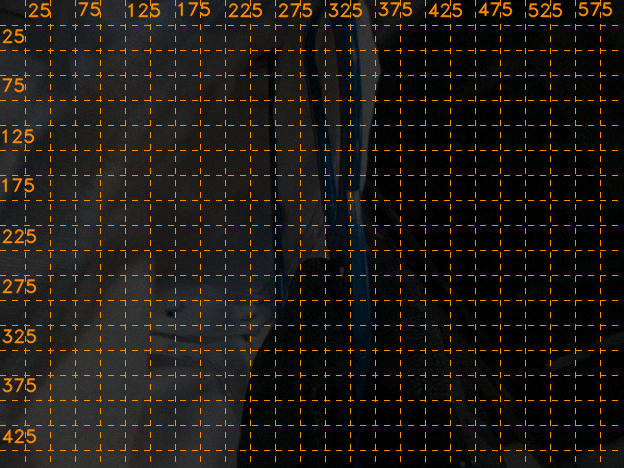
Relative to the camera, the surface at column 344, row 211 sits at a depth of 3.0 inches.
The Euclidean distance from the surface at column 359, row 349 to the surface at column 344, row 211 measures 1.0 inches.
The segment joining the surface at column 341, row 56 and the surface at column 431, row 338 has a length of 2.1 inches.
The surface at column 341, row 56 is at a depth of 2.9 inches.
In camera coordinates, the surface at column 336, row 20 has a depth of 2.9 inches.
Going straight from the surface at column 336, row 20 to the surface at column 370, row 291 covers 2.0 inches.
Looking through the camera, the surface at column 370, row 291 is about 2.8 inches away.
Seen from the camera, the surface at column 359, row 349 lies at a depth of 2.6 inches.
